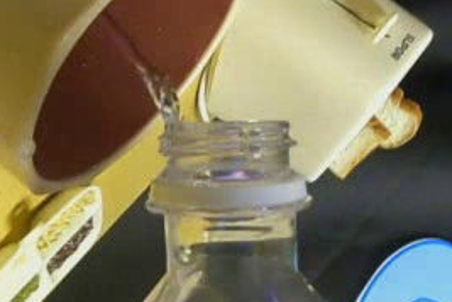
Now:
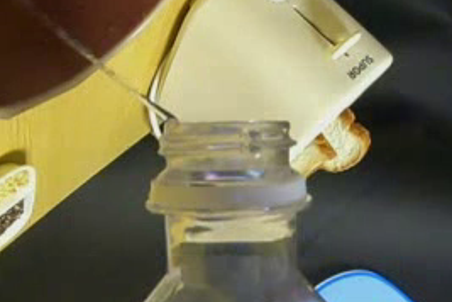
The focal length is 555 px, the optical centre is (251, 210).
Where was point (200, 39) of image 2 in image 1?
[240, 38]
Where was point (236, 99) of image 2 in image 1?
[284, 93]
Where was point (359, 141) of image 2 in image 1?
[411, 116]
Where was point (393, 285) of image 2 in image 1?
out of view
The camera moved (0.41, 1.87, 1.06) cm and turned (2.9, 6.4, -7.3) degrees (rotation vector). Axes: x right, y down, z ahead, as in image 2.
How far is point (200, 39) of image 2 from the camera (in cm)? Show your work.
Match in image 1: (240, 38)
Lens distortion: too large to triangulate
Depth by eye: about 45.3 cm
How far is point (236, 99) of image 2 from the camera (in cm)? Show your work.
Match in image 1: (284, 93)
Lens distortion: too large to triangulate
Depth by eye: about 48.3 cm
